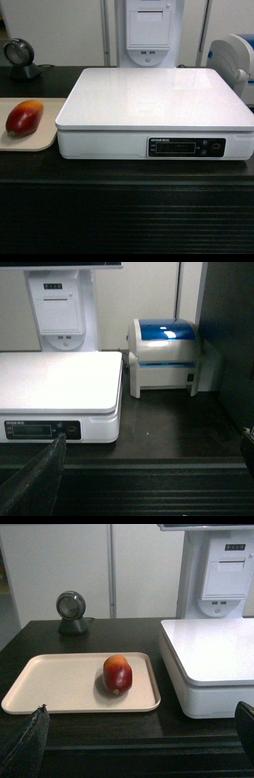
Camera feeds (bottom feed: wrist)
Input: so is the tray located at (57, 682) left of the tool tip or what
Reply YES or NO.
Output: YES
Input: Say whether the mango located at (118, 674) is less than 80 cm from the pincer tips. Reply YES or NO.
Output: YES
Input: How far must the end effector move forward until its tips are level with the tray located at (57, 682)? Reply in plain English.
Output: Looking down the gripper's axis, the fingertips are behind the tray located at (57, 682) by 335 mm.
